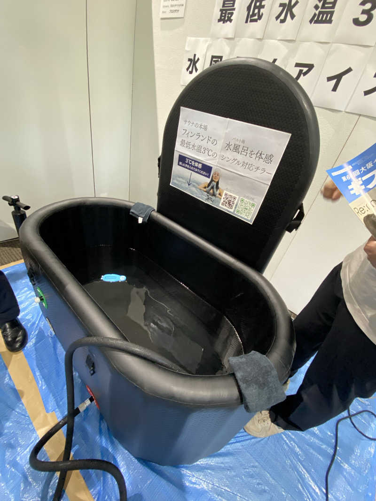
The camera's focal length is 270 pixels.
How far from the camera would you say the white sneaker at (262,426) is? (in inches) Roughly 53.5 in.
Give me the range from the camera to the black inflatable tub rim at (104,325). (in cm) Close to 95.3 cm.
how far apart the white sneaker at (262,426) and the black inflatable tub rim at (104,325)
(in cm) About 99.9 cm, straight-line.
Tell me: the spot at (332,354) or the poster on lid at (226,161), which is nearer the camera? The spot at (332,354), by the look of it.
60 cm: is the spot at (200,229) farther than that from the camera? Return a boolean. true
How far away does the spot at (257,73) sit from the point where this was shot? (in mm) Roughly 1151 mm from the viewpoint.
